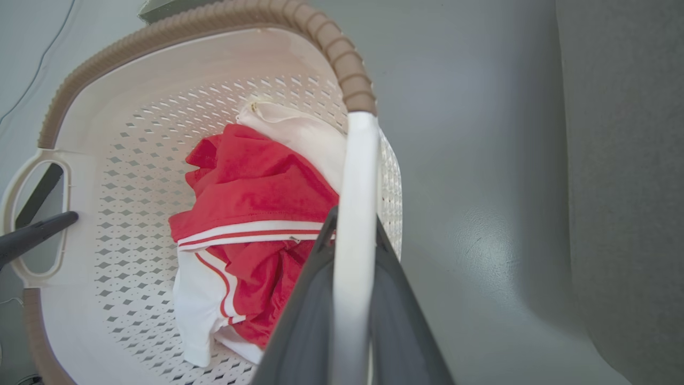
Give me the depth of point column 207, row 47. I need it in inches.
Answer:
Somewhere near 5.6 inches.
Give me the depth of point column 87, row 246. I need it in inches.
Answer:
Somewhere near 8.0 inches.
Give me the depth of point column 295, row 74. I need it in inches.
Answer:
Somewhere near 6.0 inches.
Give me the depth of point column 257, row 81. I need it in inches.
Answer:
Somewhere near 6.6 inches.
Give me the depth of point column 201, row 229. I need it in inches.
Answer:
Somewhere near 6.5 inches.
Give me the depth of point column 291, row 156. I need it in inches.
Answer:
Somewhere near 6.5 inches.
